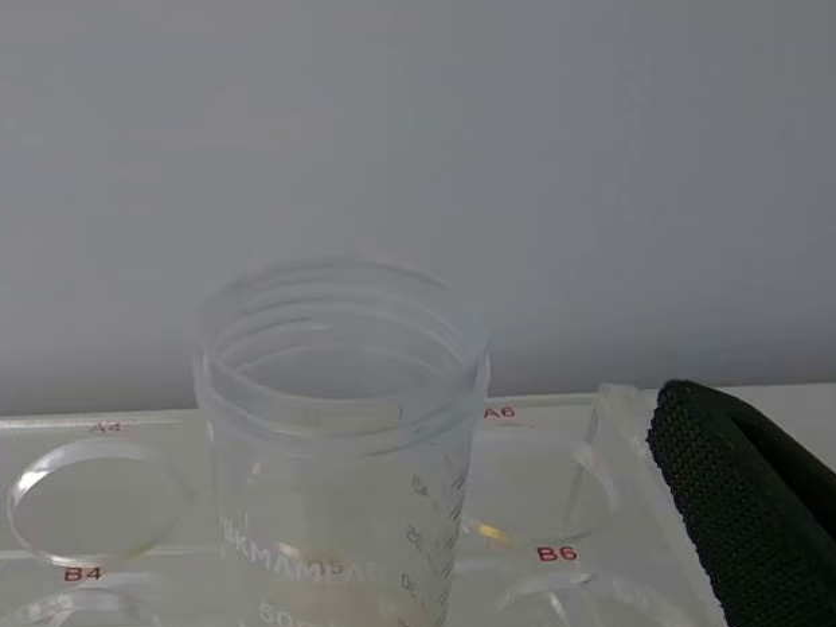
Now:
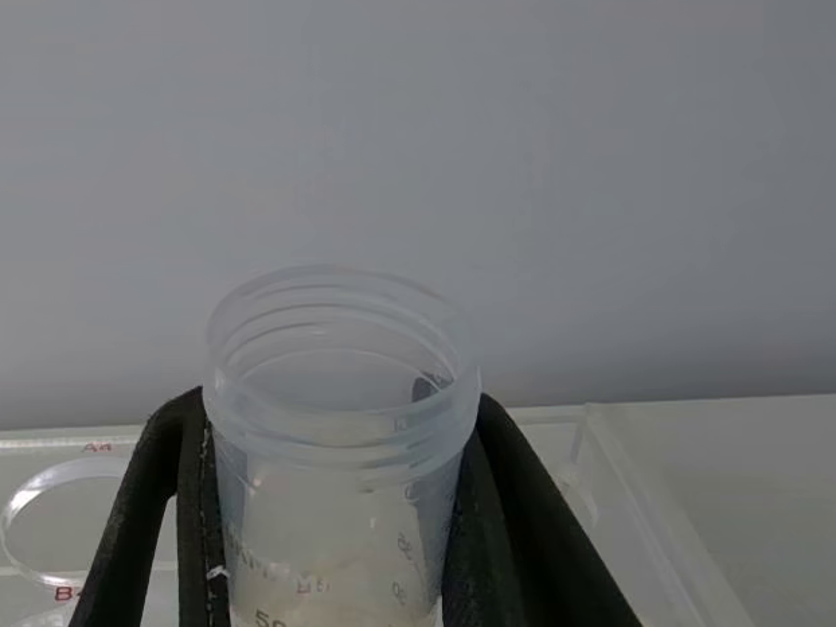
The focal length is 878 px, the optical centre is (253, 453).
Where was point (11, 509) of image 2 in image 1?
[18, 490]
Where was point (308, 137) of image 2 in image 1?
[319, 118]
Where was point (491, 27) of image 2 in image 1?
[506, 6]
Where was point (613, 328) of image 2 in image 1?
[624, 315]
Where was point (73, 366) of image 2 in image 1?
[78, 350]
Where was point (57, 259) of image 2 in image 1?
[63, 240]
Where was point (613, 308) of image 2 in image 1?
[624, 295]
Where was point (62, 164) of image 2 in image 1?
[70, 143]
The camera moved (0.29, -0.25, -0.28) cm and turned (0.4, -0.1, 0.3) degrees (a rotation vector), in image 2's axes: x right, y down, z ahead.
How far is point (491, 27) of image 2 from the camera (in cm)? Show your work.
Same point in image 1: (506, 6)
Lens distortion: small
With the camera's turn undone = (506, 6) rotated by (-0.4, 0.1, -0.3) degrees = (504, 12)
Parallax in y = 12 − 27 = -15 px
Pixels from centre = 12 − 453 = -441 px
Depth = (focal length × move down − pixels from centre × move ahead) / parallax = (878 × (-0.25) − (-441) × (-0.28)) / (-15) = (-219.5 − 123.48) / (-15) = -342.98 / (-15) = 22.9 cm
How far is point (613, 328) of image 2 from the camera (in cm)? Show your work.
Same point in image 1: (624, 315)
Lens distortion: small
With the camera's turn undone = (624, 315) rotated by (-0.4, 0.1, -0.3) degrees = (625, 319)
Parallax in x = 625 − 613 = 12 px
Pixels from centre = 625 − 253 = 372 px
Depth = (focal length × move right − pixels from centre × move ahead) / parallax = (878 × 0.29 − 372 × (-0.28)) / 12 = (254.62 − (-104.16)) / 12 = 358.78 / 12 = 29.9 cm
